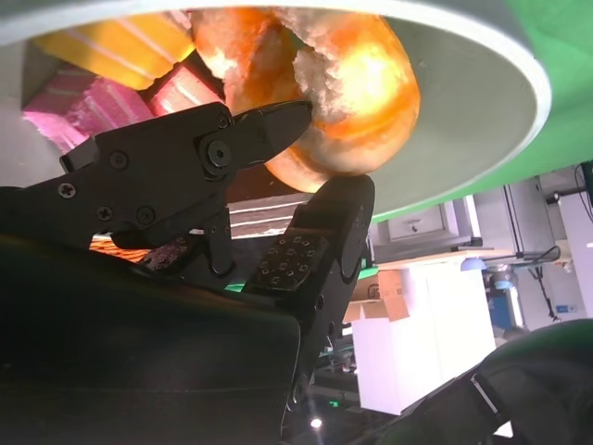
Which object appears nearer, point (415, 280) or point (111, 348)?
point (111, 348)

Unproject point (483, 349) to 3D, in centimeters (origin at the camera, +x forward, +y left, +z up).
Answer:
(223.2, -113.9, -79.8)

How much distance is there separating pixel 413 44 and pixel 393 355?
2893 mm

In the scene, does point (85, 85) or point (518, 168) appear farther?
point (518, 168)

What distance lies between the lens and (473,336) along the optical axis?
2.28 meters

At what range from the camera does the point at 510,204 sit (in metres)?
2.32

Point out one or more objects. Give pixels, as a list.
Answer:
- bread (352,93)

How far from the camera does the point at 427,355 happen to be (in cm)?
251.8

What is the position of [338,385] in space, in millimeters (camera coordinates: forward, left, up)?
(5773, -607, -2637)

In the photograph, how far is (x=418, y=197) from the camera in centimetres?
18.3

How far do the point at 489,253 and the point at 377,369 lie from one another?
1319mm

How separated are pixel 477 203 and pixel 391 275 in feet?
2.48

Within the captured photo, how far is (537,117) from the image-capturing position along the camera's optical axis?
4.18 inches

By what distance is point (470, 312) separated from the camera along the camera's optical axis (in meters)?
2.32

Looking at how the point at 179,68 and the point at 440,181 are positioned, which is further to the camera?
the point at 440,181

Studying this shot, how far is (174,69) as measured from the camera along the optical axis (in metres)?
0.15

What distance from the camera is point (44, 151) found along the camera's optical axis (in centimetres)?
14.5

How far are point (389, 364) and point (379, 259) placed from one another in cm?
89.1
